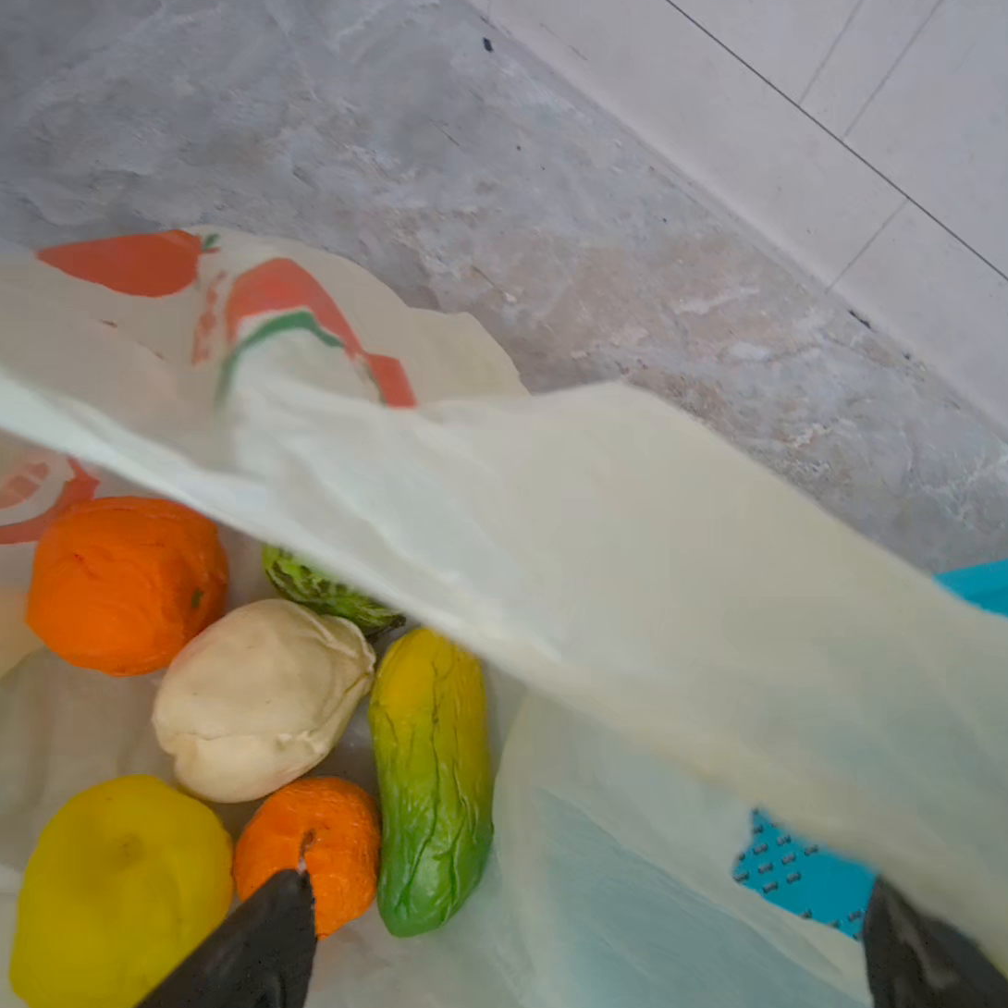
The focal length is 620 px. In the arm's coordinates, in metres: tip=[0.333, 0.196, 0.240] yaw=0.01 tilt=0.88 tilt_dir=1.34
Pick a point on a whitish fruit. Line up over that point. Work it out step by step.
Whitish fruit: at (261, 702)
Going straight down, the gripper lands at: (460, 845)
Offset right in the image ≈ -0.081 m
Offset up in the image ≈ 0.049 m
Image right, in the arm's axes = (cos(yaw), sin(yaw)) = (cos(0.01), sin(0.01)) = (1.000, 0.010)
Image up, in the arm's axes = (-sin(yaw), cos(yaw)) = (-0.010, 1.000)
Move = offset right × image right + offset up × image up = -0.081 × (1.000, 0.010) + 0.049 × (-0.010, 1.000) = (-0.081, 0.048) m
Target = tip + move = (0.333, 0.196) + (-0.081, 0.048) = (0.252, 0.244) m
Length of the move = √((-0.081)² + 0.048²) = 0.094 m
Lined up already (within 0.02 m)? 0.094 ≥ 0.02, so no
